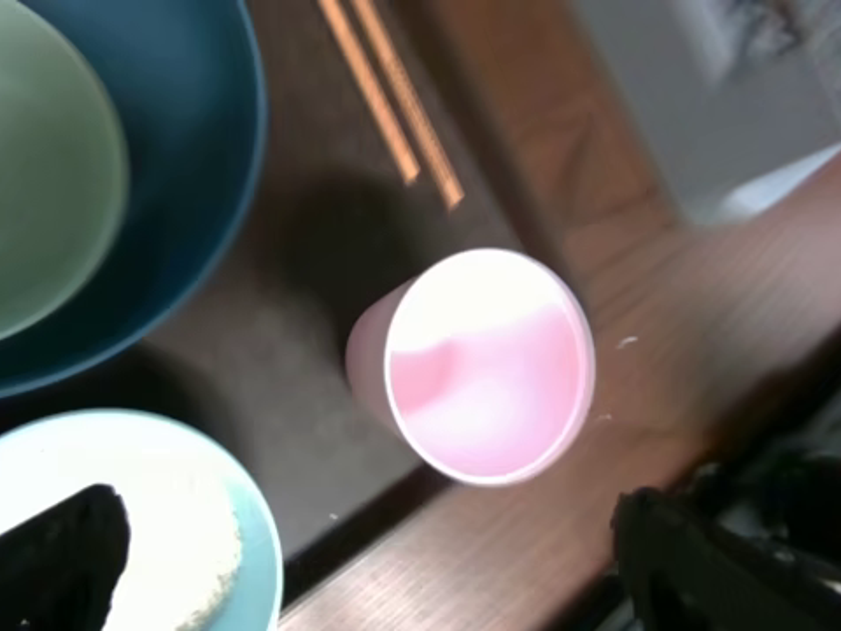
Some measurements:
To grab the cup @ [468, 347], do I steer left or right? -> right
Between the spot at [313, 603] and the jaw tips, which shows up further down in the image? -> the spot at [313, 603]
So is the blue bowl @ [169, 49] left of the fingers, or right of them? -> left
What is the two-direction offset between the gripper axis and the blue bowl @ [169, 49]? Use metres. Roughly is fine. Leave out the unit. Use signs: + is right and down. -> (-0.08, -0.07)
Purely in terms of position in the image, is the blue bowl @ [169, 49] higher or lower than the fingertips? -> higher
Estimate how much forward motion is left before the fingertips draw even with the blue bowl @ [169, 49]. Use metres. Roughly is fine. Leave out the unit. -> 0.17
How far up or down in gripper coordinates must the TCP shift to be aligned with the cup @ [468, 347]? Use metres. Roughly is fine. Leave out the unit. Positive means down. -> 0.05
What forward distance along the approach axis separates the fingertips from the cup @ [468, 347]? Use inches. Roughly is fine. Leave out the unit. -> 6
